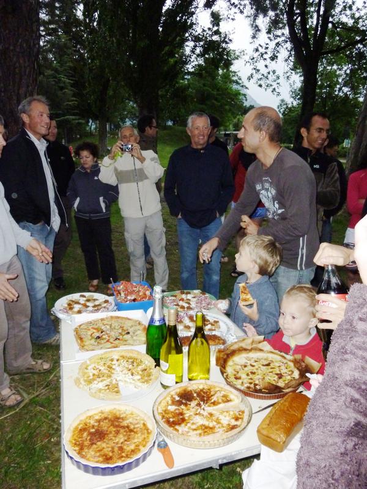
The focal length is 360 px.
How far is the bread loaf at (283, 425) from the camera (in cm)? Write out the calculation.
Edge pixels: (305, 394), (264, 446)
Real size across the view ≈ 28.9 cm
Size in the image = √((305 - 264)² + (446 - 394)²) = 66 px
Distance from the camera = focal length × real size / size in the image = 360 × 28.9 / 66 = 157.6 cm
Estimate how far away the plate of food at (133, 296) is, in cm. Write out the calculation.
Edge pixels: (114, 296), (153, 296)
Real size across the view ≈ 31.8 cm
Size in the image = 153 - 114 = 39 px
Distance from the camera = focal length × real size / size in the image = 360 × 31.8 / 39 = 293.5 cm
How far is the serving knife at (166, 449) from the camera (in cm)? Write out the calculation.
Edge pixels: (156, 434), (173, 467)
Real size across the view ≈ 16.1 cm
Size in the image = √((173 - 156)² + (467 - 434)²) = 37 px
Distance from the camera = focal length × real size / size in the image = 360 × 16.1 / 37 = 156.6 cm
